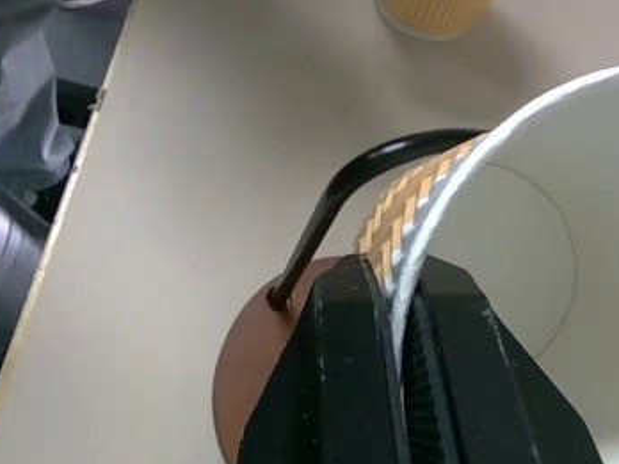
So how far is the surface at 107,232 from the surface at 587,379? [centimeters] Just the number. 18.0
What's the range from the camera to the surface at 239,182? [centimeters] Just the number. 28.5
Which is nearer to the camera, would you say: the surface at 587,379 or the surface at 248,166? surface at 587,379
